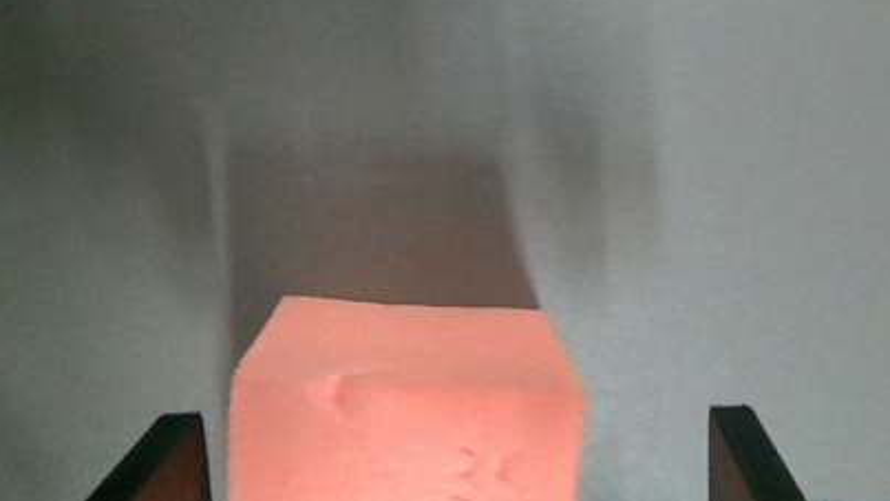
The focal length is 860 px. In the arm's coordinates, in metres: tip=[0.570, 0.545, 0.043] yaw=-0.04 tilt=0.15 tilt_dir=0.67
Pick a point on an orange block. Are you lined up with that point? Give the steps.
Orange block: pixel (407, 435)
Going straight down, the gripper lands at: (461, 442)
Gap right in the image ≈ -0.009 m
Gap up in the image ≈ 0.008 m
Image right, in the arm's axes = (cos(yaw), sin(yaw)) = (cos(-0.04), sin(-0.04)) = (0.999, -0.040)
Image up, in the arm's axes = (-sin(yaw), cos(yaw)) = (0.040, 0.999)
Move = gap right × image right + gap up × image up = -0.009 × (0.999, -0.040) + 0.008 × (0.040, 0.999) = (-0.009, 0.008) m
New position = tip + move = (0.570, 0.545) + (-0.009, 0.008) = (0.561, 0.553) m
Length of the move = √((-0.009)² + 0.008²) = 0.012 m
Lined up (within 0.02 m)? 0.012 < 0.02, so yes
